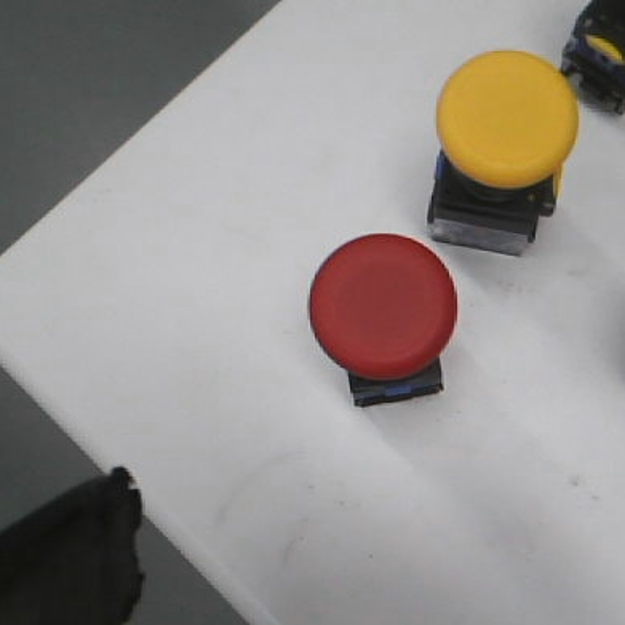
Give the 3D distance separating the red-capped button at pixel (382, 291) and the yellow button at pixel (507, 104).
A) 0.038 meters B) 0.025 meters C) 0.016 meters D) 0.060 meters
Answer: D
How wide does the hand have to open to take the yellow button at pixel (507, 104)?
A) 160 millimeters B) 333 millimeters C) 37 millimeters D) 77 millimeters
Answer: C
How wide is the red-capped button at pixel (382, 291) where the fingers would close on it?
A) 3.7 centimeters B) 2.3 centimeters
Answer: A
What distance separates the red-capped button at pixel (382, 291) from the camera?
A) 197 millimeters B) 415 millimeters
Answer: A
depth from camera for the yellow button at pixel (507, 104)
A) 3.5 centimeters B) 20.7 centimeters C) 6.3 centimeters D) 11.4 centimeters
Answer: B
